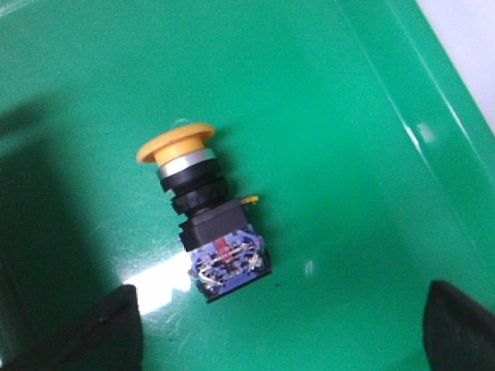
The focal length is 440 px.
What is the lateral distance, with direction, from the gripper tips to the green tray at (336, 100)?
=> Should be 25 mm to the right.
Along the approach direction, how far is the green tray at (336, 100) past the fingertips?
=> About 150 mm, forward only.
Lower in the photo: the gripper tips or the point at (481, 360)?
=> The point at (481, 360) is lower in the photo.
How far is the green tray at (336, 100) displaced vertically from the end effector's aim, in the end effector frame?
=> 35 mm up.
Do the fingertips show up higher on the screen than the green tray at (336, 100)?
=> No.
